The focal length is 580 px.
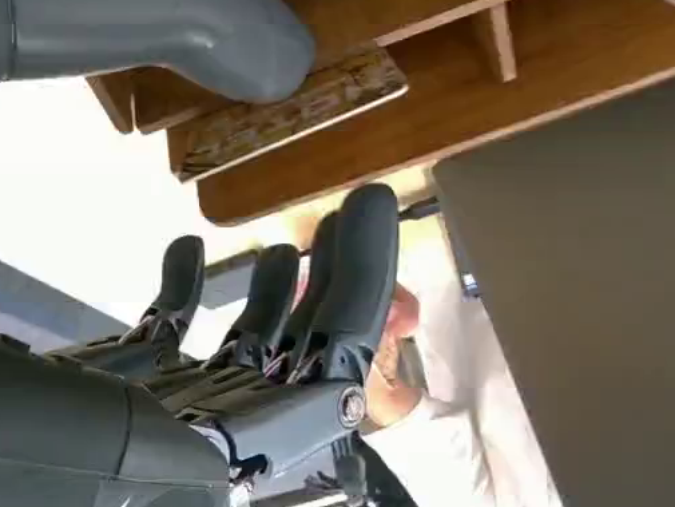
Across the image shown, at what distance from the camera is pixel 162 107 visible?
15.5cm

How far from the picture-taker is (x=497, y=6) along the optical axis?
0.486 feet

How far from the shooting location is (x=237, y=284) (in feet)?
1.537

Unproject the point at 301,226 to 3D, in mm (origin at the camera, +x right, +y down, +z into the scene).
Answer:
(-28, -20, 446)

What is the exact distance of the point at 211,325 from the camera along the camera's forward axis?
0.538 meters

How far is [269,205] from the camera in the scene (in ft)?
0.553

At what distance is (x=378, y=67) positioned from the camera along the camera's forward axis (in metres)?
0.137

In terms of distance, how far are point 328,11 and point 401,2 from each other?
0.065ft

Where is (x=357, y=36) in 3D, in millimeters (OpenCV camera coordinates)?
(5, -55, 148)

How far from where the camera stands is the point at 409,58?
181 millimetres

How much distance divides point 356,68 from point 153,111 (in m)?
0.057

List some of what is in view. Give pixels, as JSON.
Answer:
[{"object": "card", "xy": [293, 105]}]

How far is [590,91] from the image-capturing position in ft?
0.514
